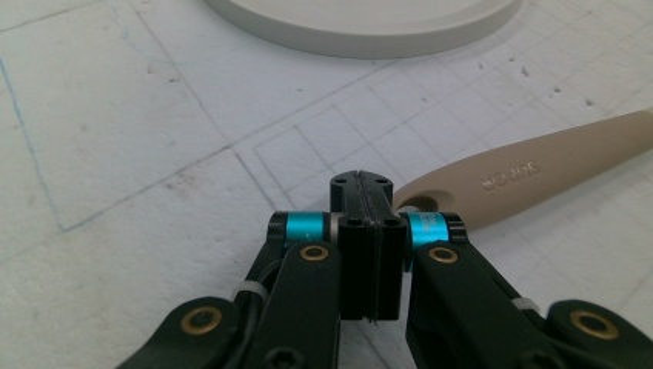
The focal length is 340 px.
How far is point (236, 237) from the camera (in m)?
0.115
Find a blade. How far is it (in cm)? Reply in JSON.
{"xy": [485, 188], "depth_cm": 10.7}
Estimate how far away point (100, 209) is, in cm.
11.9
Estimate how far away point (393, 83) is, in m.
0.153
